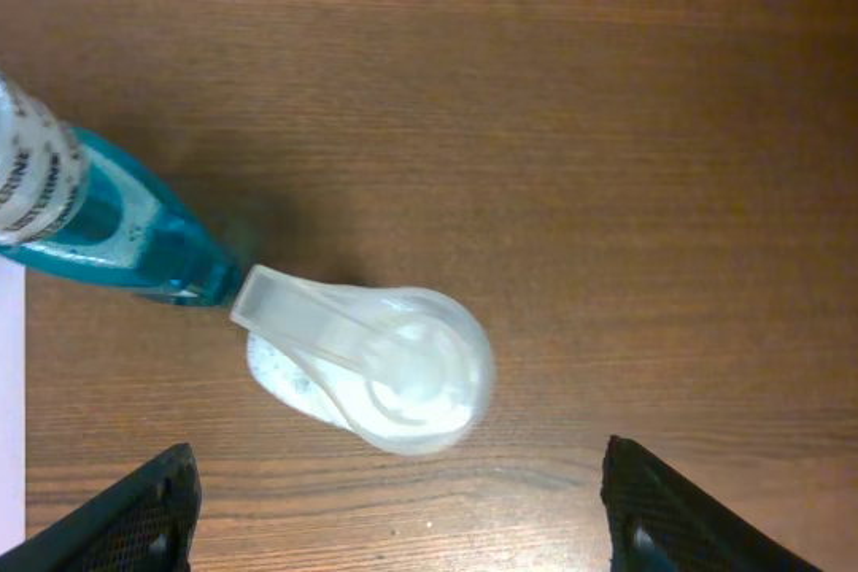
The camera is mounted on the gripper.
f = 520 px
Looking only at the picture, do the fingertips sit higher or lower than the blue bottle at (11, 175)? lower
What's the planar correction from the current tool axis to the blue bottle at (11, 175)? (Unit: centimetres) 6.9 left, 5.0 up
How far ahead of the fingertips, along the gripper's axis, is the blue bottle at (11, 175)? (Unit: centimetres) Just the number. 2.2
